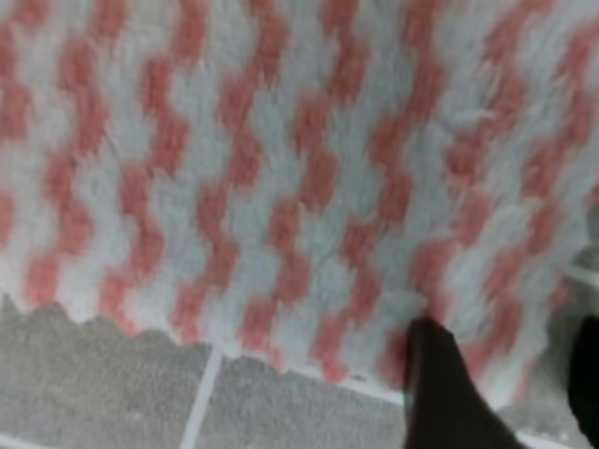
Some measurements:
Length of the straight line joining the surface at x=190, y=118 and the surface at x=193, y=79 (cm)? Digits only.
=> 0.7
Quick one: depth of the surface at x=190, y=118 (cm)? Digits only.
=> 11.2
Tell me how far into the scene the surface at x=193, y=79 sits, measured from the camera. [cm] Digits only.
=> 11.0
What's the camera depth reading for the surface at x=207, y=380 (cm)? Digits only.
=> 12.9
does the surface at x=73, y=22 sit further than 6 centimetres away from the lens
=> yes
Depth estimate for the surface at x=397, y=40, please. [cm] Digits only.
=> 10.8
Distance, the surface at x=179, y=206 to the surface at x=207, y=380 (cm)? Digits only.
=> 4.1
